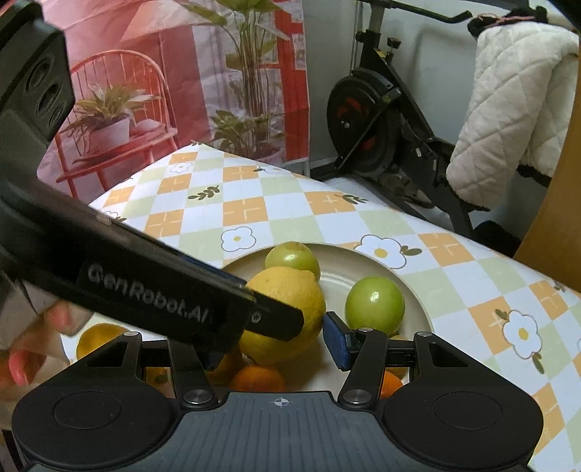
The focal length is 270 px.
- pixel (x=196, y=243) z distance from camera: 30.6cm
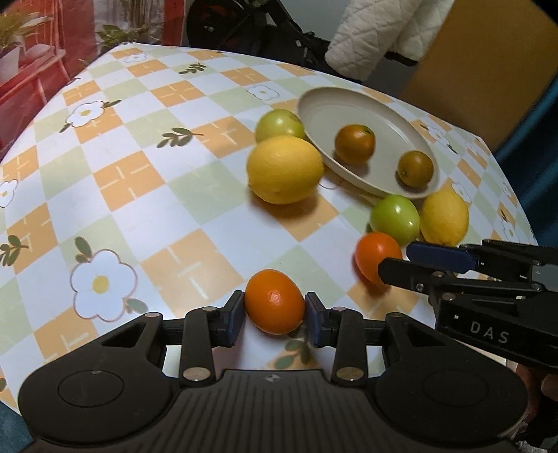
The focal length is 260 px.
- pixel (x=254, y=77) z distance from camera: 33.9cm
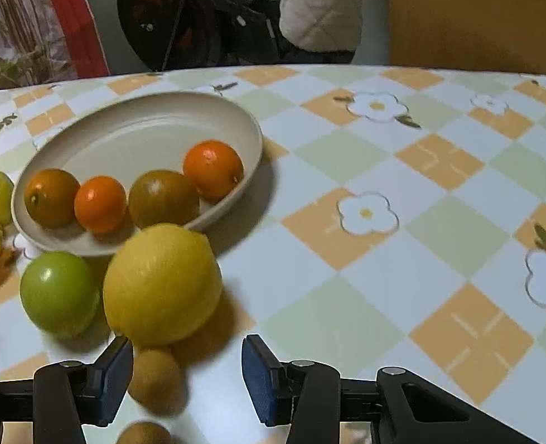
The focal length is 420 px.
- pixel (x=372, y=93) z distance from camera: 39.0cm
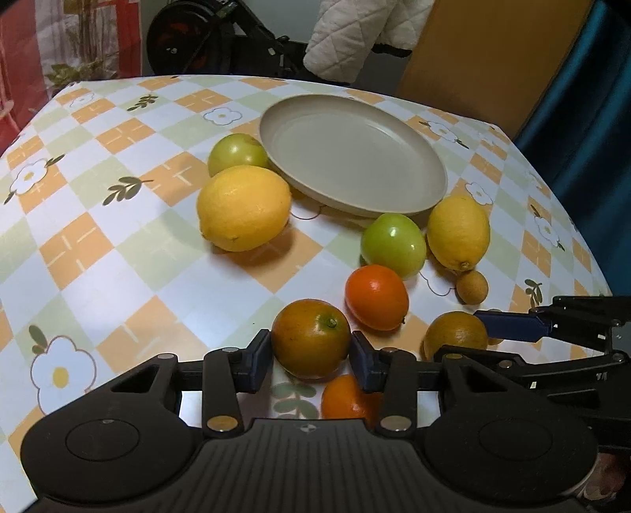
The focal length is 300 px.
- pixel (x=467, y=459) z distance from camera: 4.4cm
